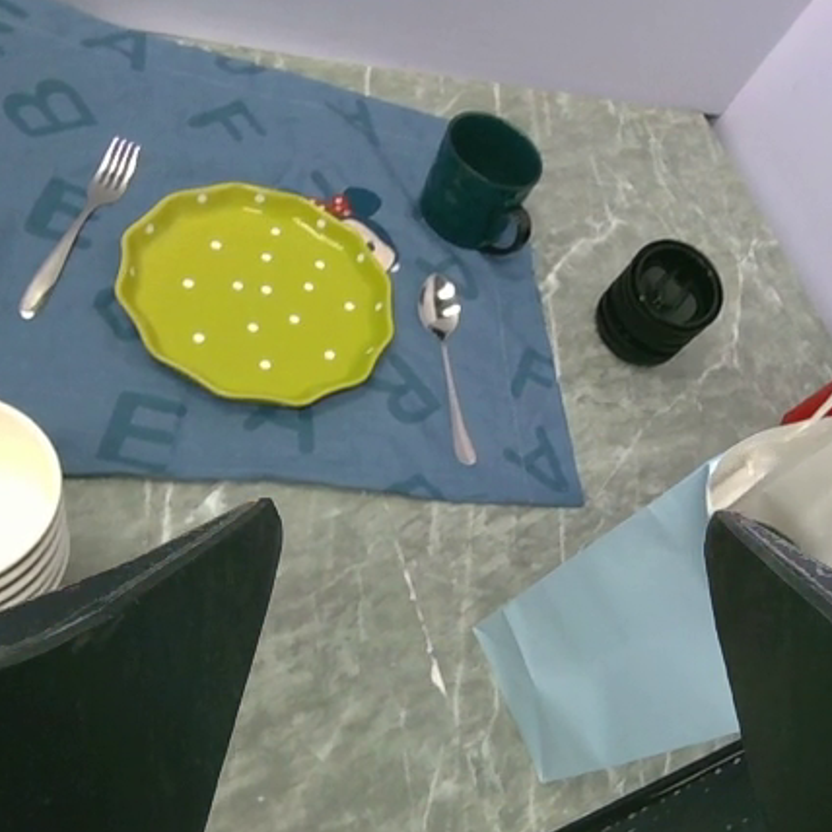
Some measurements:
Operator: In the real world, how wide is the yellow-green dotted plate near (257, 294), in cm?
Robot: About 19.3 centimeters.
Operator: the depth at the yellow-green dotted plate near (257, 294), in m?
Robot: Close to 0.566 meters.
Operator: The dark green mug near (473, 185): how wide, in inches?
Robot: Something like 3.4 inches.
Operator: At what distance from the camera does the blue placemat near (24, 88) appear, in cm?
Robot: Around 56.6 centimeters.
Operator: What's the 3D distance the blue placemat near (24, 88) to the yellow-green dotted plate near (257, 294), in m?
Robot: Estimated: 0.236 meters.
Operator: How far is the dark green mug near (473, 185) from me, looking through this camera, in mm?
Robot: Depth: 630 millimeters.
